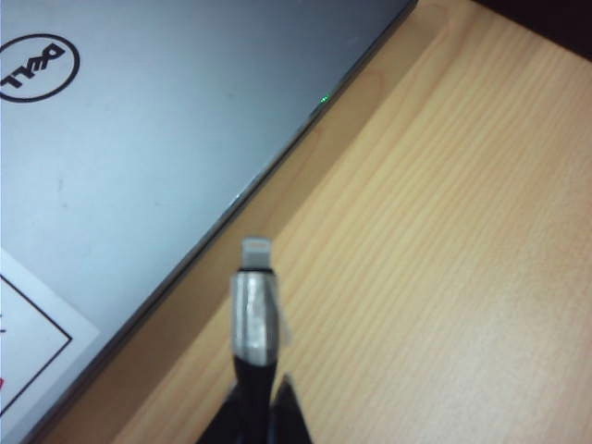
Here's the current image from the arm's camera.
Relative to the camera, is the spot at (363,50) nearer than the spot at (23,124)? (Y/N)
N
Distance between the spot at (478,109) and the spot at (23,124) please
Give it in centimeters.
21.0 centimeters
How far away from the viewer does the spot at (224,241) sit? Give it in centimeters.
17.9 centimeters
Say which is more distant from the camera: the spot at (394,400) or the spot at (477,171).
The spot at (477,171)
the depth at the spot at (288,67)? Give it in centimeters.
19.6 centimeters
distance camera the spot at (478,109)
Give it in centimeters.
21.6 centimeters
